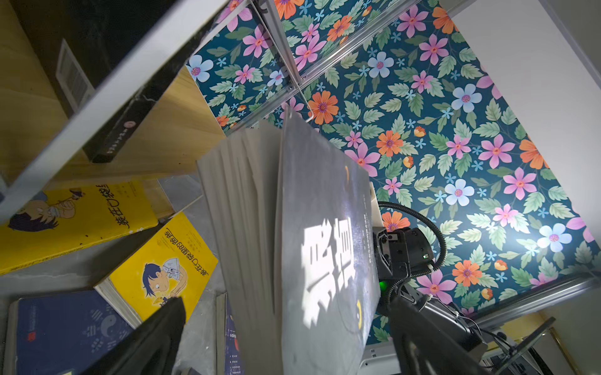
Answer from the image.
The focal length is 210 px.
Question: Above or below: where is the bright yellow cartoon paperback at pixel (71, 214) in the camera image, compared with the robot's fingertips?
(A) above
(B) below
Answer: A

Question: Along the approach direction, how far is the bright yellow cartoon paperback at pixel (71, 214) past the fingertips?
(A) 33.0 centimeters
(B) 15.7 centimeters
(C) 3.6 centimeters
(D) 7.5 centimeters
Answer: B

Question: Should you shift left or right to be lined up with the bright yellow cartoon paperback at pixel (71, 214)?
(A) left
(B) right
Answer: A

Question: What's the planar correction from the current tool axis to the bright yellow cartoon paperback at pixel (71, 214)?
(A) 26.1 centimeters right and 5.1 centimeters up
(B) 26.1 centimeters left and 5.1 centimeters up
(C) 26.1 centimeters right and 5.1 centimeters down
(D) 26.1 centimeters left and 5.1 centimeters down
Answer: D

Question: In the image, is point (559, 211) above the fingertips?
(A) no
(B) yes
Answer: B

